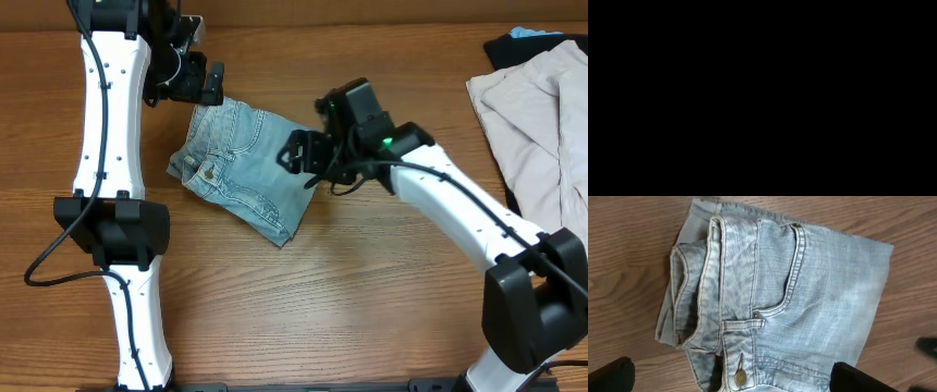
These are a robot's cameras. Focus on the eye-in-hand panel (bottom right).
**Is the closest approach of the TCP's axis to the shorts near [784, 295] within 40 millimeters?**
No.

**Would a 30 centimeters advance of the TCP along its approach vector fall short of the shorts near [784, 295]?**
No.

